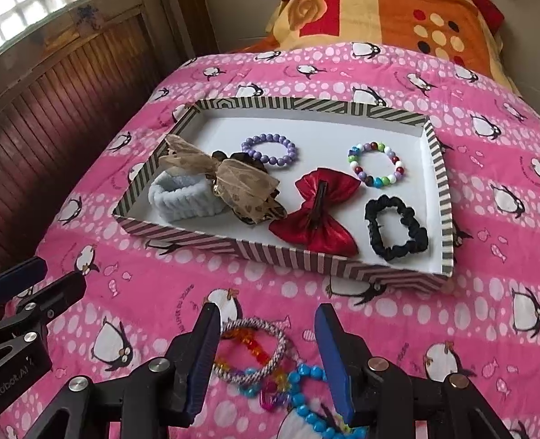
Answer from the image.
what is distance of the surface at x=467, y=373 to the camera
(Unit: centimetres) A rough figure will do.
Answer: 16 centimetres
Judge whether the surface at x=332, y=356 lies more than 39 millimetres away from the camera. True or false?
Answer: true
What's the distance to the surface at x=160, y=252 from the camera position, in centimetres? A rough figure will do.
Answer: 27 centimetres
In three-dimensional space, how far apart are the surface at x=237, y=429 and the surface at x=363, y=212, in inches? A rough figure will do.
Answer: 9 inches
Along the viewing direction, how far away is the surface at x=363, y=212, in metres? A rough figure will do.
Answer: 0.27 metres
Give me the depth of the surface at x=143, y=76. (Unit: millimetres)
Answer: 612 millimetres
